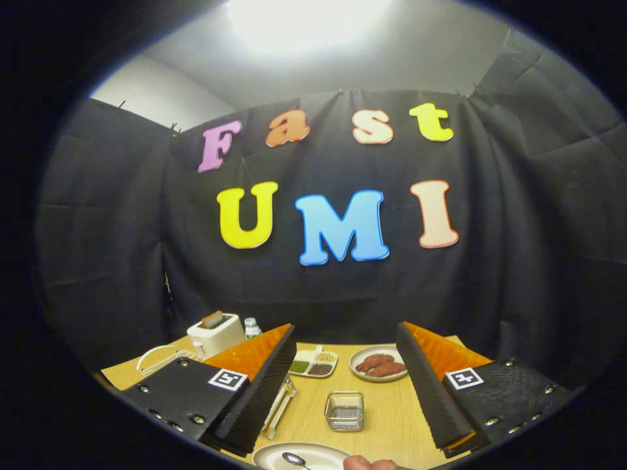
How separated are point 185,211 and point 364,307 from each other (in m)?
1.015

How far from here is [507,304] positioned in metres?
0.537

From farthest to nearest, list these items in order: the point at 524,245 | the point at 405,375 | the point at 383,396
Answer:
the point at 524,245 > the point at 405,375 > the point at 383,396

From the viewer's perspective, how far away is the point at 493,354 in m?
0.529

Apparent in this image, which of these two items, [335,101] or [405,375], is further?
[335,101]

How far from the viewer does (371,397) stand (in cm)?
37.0

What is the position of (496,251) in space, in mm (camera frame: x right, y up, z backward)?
(703, -68, -609)

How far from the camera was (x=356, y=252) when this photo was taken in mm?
799

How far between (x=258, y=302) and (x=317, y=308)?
0.262 meters

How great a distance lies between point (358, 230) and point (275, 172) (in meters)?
0.453

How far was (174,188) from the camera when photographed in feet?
3.326

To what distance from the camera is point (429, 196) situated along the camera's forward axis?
0.744 metres

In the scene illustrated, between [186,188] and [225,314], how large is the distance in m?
0.765

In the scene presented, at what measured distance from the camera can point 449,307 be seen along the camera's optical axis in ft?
2.260

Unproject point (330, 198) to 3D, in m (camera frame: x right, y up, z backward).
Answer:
(0.062, 0.164, -0.830)

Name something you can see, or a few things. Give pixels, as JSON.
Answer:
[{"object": "table", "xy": [383, 423]}]

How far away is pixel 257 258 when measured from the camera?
0.879m

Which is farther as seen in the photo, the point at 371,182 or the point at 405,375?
the point at 371,182
